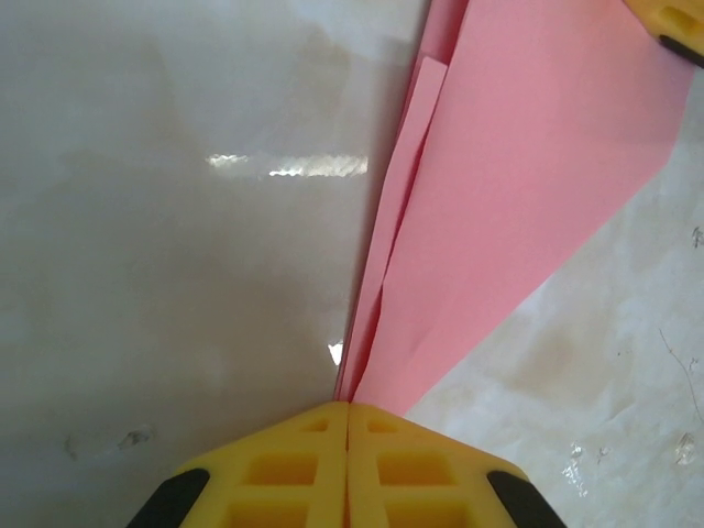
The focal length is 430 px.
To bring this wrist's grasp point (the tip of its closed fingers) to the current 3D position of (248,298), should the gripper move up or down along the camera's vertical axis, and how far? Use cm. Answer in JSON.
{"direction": "up", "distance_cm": 2.9}

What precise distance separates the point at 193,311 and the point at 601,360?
0.127 metres

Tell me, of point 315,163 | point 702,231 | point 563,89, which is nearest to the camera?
point 315,163

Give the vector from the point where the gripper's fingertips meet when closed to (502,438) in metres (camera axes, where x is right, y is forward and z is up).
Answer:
(0.045, 0.031, -0.015)

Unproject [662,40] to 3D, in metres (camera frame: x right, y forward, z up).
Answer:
(0.084, 0.113, 0.060)

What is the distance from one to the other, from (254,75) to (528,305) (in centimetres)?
8.9

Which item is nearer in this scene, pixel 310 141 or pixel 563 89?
pixel 310 141

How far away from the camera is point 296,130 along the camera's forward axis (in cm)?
7.6

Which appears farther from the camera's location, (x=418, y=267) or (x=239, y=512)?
(x=418, y=267)

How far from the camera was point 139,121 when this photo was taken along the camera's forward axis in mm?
65

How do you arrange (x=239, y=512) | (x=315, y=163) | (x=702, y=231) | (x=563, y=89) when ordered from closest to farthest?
(x=239, y=512)
(x=315, y=163)
(x=563, y=89)
(x=702, y=231)

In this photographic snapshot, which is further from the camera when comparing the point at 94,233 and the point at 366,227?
the point at 366,227

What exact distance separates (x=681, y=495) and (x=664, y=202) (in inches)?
5.77

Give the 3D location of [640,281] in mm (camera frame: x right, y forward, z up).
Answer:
(95, 138, -4)

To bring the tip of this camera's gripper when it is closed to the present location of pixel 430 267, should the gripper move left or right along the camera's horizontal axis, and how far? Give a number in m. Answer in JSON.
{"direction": "right", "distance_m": 0.018}

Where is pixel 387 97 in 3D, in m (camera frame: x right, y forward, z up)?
(0.008, 0.083, 0.033)

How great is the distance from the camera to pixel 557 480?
0.469 feet

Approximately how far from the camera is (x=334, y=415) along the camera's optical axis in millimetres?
84

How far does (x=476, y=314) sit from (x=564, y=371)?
1.80 inches

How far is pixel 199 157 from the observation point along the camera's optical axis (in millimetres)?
70

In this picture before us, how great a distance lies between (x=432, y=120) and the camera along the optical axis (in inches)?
3.46

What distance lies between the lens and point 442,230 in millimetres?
96

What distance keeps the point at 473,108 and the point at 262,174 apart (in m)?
0.048

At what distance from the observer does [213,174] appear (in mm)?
72

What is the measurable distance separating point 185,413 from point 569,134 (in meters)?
0.108

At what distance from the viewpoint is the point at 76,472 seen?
0.241ft

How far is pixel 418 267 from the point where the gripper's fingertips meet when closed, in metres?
0.038
